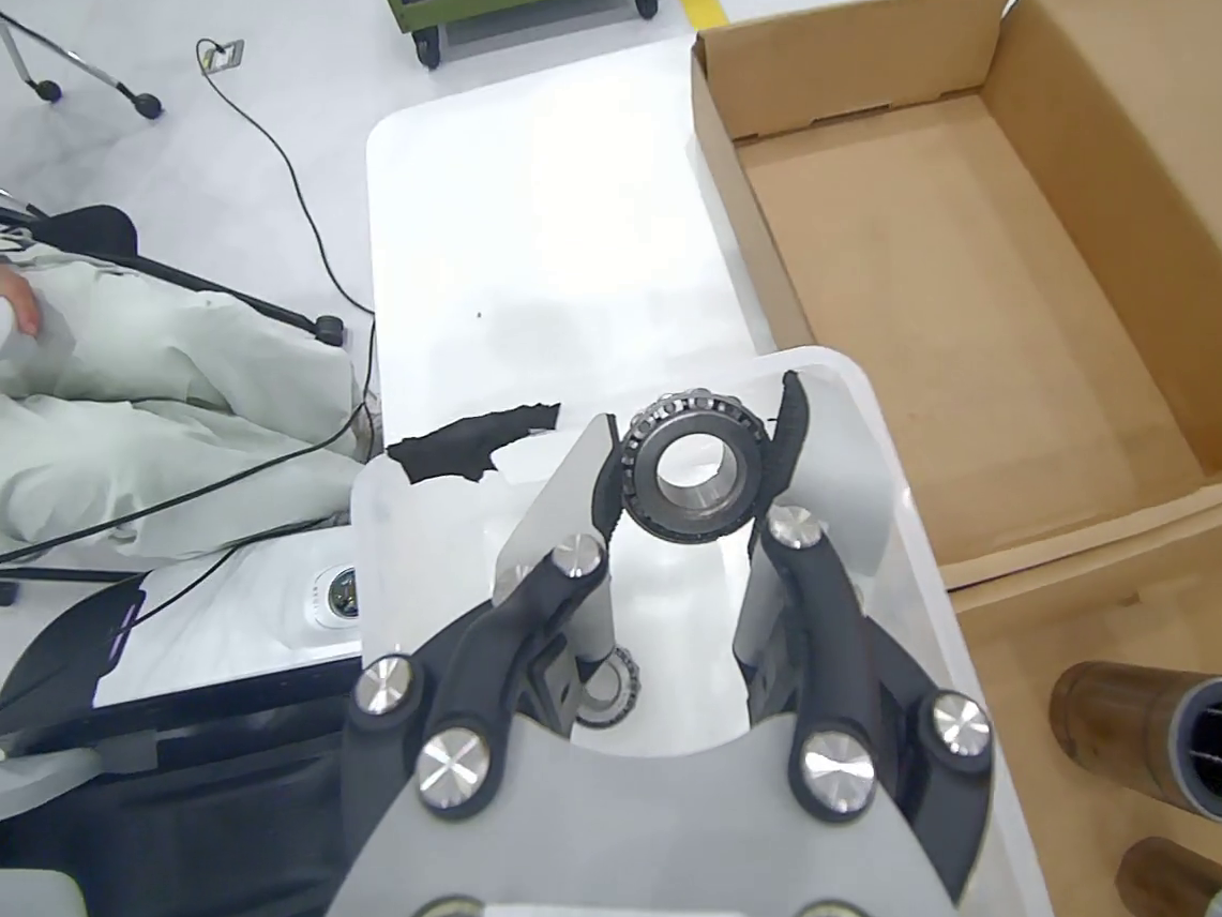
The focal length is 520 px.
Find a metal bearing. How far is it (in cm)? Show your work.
Position in the image: (682, 514)
Edge pixels: (679, 542), (705, 389)
Size in the image = √((705 − 679)² + (542 − 389)²) = 155 px
Real size ≈ 3.6 cm
Depth = focal length × real size ÷ size in the image = 520 × 3.6 ÷ 155 = 12.1 cm
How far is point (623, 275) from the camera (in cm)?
32.1
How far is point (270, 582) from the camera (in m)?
0.50
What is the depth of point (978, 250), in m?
0.30
